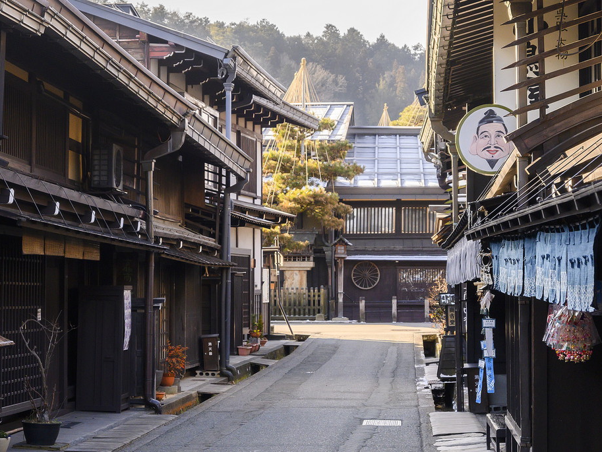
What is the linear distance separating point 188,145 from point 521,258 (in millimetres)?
12084

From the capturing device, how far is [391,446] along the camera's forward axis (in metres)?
13.0

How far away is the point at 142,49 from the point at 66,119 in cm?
757

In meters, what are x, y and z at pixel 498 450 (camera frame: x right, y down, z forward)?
(2.73, 3.10, 11.02)

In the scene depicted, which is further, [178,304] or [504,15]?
[178,304]

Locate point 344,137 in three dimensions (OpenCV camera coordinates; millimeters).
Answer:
(2770, -5626, 50620)

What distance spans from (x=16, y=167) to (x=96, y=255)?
204 centimetres

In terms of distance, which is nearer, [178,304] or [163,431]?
[163,431]

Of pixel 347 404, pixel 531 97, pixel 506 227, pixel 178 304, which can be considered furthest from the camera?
pixel 178 304

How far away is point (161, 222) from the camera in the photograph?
19986 mm

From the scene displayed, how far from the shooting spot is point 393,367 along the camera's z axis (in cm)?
2429

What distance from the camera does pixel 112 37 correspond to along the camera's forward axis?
22361mm

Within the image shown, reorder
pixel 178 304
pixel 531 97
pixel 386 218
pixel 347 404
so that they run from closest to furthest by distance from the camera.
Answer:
1. pixel 531 97
2. pixel 347 404
3. pixel 178 304
4. pixel 386 218

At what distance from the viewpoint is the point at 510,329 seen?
1124cm

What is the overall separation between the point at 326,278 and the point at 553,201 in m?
38.4

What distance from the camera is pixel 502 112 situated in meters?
13.1

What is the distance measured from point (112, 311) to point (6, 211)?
5649 mm

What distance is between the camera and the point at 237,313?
27.4 meters

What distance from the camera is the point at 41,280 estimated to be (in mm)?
13883

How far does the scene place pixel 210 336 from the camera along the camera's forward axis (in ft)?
72.7

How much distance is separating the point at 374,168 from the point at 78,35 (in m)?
37.1

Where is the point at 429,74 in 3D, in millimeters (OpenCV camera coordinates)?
(2541, -2997, 15726)
